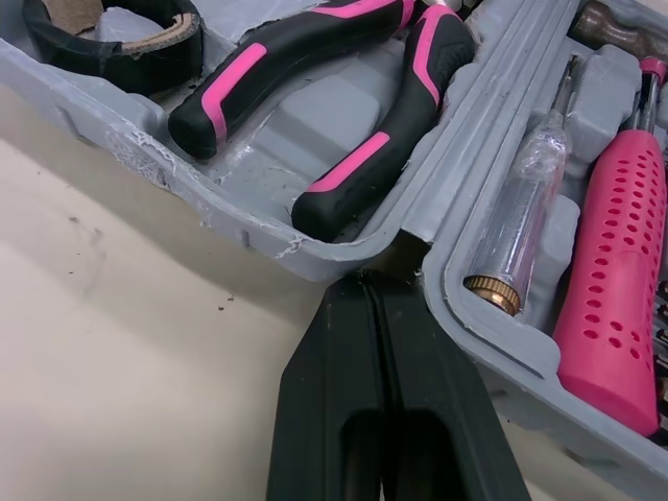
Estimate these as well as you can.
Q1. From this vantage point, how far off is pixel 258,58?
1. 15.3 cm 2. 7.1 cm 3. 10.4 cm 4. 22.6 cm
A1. 3

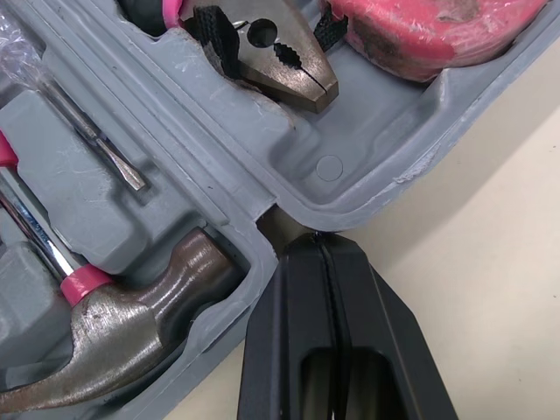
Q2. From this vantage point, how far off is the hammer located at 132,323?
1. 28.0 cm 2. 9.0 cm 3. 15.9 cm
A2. 2

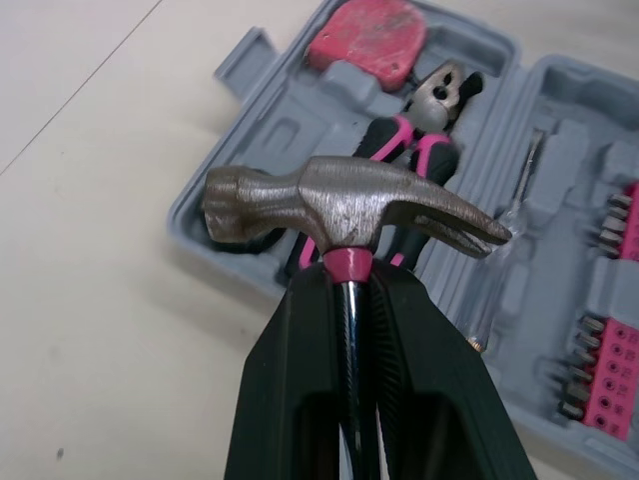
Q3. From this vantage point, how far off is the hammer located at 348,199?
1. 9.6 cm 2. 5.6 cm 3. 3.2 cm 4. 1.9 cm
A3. 1

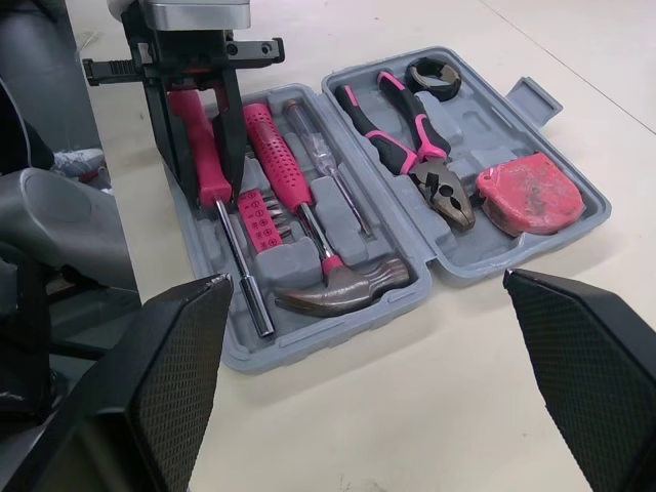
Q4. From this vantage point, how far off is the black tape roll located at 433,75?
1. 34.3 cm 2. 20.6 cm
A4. 1

